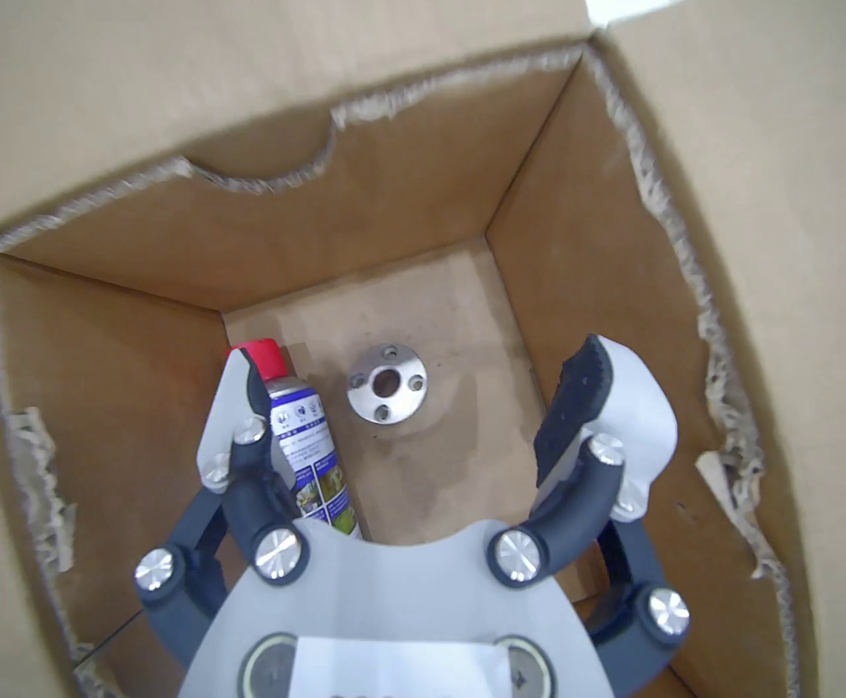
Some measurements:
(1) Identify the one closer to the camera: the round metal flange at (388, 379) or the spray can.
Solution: The spray can
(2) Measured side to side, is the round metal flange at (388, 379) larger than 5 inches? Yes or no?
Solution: No
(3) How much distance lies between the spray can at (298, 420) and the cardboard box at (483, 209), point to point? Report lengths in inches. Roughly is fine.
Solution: 7 inches
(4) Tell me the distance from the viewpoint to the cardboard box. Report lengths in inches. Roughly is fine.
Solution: 8 inches
